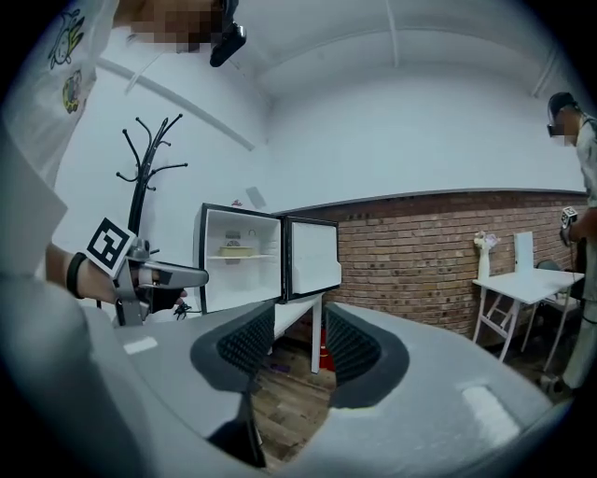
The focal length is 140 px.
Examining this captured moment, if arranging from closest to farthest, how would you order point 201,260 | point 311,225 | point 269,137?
point 201,260, point 311,225, point 269,137

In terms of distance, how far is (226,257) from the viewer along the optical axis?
578mm

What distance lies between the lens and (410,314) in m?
0.826

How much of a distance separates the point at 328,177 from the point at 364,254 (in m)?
0.676

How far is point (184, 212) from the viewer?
759 millimetres

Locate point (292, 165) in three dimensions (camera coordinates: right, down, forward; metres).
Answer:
(-0.063, -0.649, 1.258)

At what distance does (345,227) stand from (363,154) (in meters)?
0.602

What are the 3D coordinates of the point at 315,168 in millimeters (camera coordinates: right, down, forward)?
(144, -565, 1145)

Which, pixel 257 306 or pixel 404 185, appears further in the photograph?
pixel 404 185

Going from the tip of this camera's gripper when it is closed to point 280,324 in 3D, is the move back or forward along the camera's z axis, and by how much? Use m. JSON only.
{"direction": "forward", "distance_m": 0.401}

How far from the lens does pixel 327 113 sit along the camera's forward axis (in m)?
1.115

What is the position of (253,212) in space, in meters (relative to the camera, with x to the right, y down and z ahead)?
(-0.216, -0.103, 0.642)

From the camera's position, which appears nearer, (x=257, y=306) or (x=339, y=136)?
(x=257, y=306)

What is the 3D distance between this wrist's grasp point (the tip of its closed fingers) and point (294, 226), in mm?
648

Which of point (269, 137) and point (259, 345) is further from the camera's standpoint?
point (269, 137)

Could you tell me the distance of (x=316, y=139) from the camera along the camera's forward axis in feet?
3.788

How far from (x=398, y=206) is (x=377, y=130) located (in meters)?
0.646

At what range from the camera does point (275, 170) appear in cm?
135.0

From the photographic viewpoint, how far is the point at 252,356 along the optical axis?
0.072 m

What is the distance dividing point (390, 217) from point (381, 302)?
2.213 ft

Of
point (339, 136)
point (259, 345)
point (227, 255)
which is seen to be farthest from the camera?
point (339, 136)

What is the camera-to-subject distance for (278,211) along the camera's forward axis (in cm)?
129.3

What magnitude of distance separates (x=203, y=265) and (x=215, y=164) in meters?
0.887

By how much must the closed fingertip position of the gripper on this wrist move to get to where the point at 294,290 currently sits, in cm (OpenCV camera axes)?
(-1.7, 23.9, 58.8)

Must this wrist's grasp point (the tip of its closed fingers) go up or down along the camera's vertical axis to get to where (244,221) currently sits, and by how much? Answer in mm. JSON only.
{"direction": "up", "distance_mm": 119}

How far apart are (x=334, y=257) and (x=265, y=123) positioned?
5.482ft

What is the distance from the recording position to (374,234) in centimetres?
102.3
